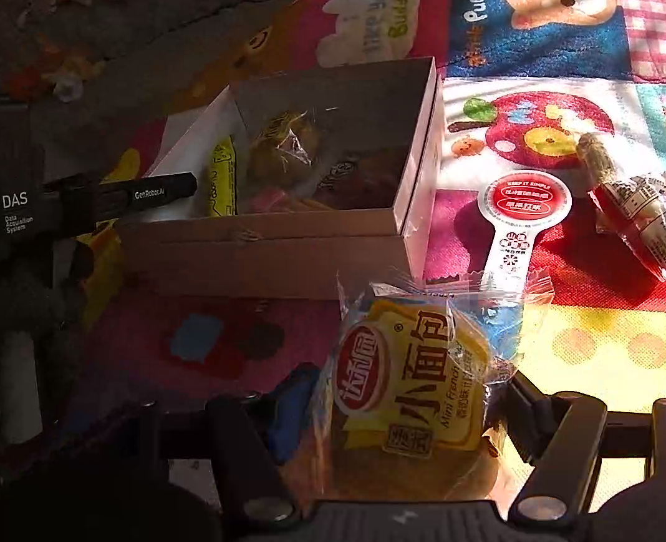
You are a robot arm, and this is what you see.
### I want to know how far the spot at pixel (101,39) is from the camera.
1.45 meters.

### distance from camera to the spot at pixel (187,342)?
0.30 meters.

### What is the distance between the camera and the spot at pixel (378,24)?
0.50 meters.

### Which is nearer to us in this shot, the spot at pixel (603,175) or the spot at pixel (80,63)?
The spot at pixel (603,175).

